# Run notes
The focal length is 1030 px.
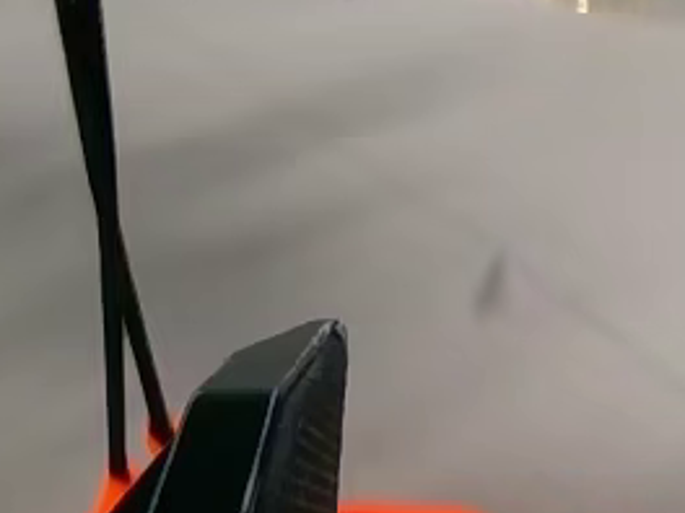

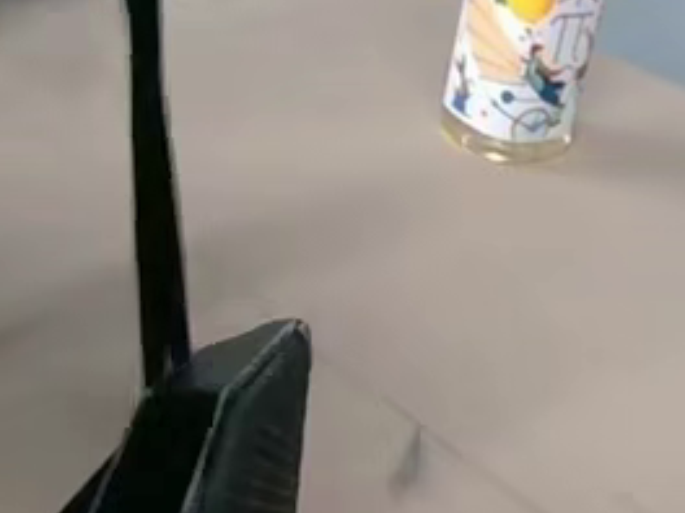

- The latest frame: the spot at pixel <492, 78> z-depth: 0.48 metres
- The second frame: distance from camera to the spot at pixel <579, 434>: 0.33 metres
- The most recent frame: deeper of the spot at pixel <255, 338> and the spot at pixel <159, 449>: the spot at pixel <255, 338>
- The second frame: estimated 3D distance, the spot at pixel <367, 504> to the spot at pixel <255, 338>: 0.21 metres
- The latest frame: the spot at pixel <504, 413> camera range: 0.34 metres
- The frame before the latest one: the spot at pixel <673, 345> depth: 0.31 metres
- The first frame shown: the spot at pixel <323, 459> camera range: 0.09 metres
